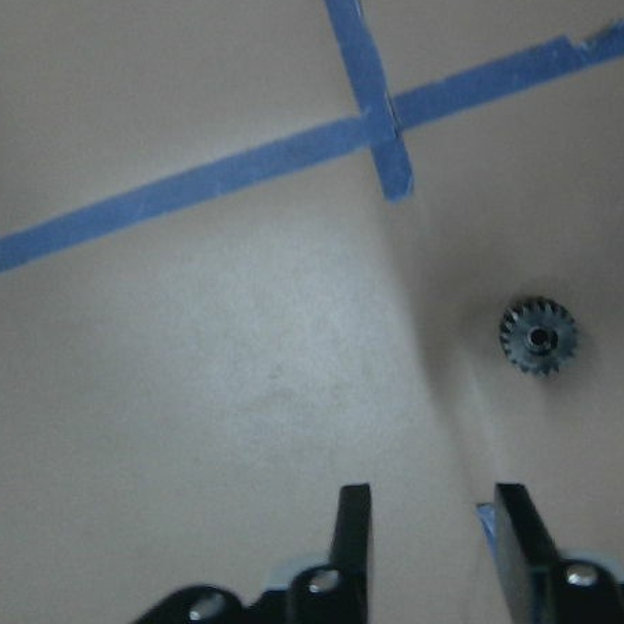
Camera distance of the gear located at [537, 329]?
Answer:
18.9 centimetres
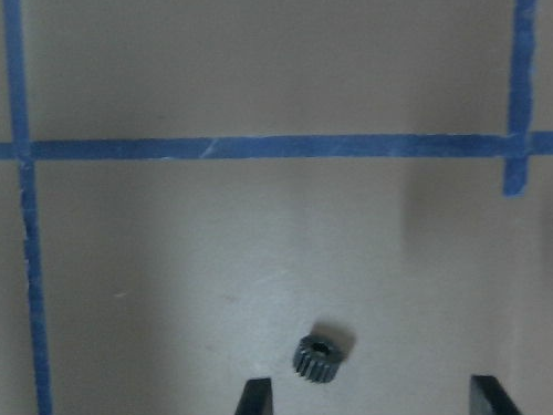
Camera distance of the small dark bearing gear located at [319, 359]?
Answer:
24.3 centimetres
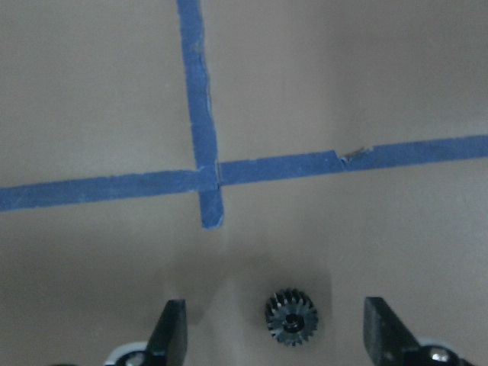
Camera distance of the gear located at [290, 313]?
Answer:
15.1 centimetres
